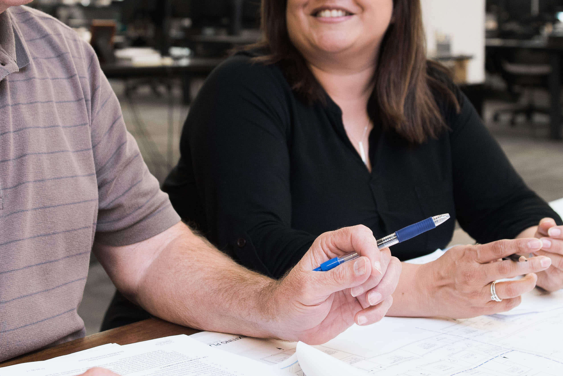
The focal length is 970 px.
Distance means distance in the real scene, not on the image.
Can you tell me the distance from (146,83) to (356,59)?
10449mm

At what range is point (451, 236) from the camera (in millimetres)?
1973

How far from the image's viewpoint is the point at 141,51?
5.98 meters

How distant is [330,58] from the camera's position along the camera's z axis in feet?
6.28

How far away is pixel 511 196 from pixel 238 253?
588 millimetres

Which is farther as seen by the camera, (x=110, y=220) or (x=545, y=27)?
(x=545, y=27)

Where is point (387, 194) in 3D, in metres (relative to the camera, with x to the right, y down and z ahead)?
(0.20, 0.01, 1.85)

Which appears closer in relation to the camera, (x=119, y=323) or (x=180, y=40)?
(x=119, y=323)

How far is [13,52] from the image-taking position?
127 cm

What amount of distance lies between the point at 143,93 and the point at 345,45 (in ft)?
35.3

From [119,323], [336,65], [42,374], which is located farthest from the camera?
[336,65]

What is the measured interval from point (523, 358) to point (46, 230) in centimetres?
61

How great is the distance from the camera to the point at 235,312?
119 cm

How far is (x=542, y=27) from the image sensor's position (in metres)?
9.84

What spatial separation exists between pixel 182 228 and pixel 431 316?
0.39m

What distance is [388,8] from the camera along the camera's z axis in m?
1.94

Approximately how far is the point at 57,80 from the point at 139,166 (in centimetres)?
18

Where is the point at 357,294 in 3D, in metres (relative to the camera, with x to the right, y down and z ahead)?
(0.09, 0.12, 1.14)

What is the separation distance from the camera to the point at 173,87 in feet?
39.1

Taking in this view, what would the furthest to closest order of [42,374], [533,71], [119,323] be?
1. [533,71]
2. [119,323]
3. [42,374]

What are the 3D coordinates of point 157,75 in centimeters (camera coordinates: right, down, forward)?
(-69, -63, 537)

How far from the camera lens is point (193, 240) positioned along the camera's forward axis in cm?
140

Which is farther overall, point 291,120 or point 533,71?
point 533,71
